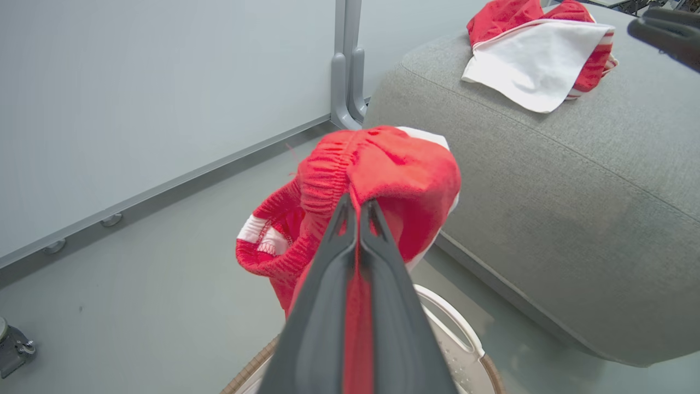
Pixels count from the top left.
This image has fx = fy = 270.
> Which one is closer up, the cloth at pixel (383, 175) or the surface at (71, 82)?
The cloth at pixel (383, 175)
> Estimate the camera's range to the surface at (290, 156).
Approx. 75.9 cm
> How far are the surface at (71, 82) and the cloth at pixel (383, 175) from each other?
Approx. 50.9 cm
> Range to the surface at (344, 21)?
Approx. 61.2 cm
